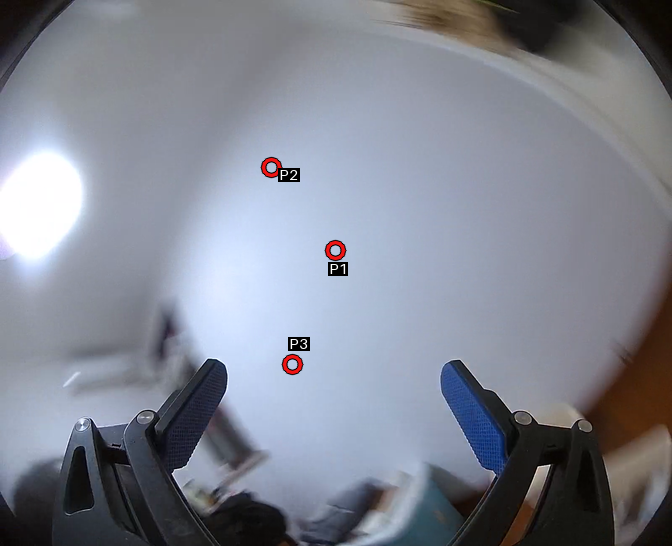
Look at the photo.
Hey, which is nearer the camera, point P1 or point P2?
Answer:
Point P1
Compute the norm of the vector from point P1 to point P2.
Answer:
27.2 inches
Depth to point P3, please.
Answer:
51.3 inches
